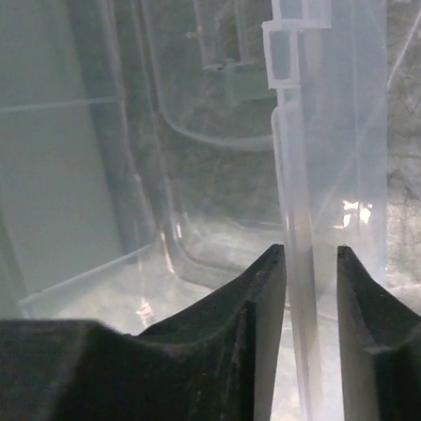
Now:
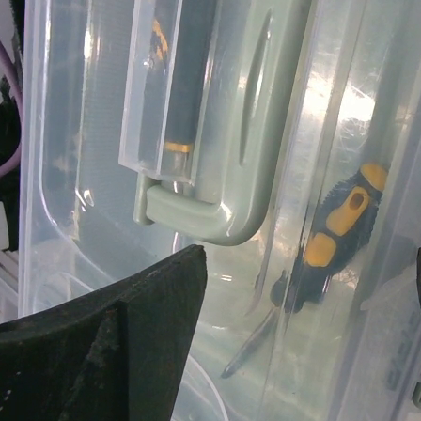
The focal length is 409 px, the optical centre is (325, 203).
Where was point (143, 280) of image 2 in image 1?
on the gripper
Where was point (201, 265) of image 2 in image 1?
on the gripper
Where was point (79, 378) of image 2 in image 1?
on the gripper
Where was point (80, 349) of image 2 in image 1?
on the gripper
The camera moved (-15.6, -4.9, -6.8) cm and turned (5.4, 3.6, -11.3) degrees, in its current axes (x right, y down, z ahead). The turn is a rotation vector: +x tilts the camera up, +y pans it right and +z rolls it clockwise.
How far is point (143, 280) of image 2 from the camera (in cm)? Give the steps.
Match in image 1: it moves with the camera, so can't triangulate
Depth by eye: about 10.4 cm
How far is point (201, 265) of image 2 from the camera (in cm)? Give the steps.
Match in image 1: it moves with the camera, so can't triangulate
Depth by eye: about 14.3 cm
